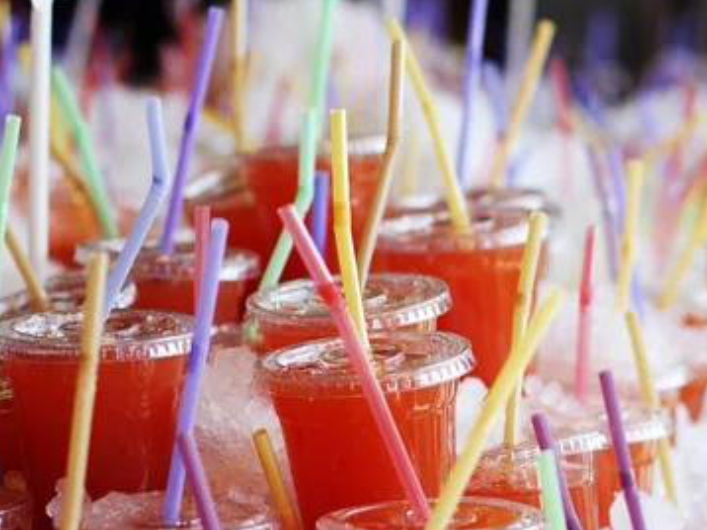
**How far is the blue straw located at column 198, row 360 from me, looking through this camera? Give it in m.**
1.133 meters

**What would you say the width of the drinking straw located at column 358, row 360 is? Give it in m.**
0.007 meters

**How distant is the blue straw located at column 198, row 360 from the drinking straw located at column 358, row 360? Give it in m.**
0.067 meters

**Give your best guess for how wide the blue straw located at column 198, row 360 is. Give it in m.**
0.007 meters

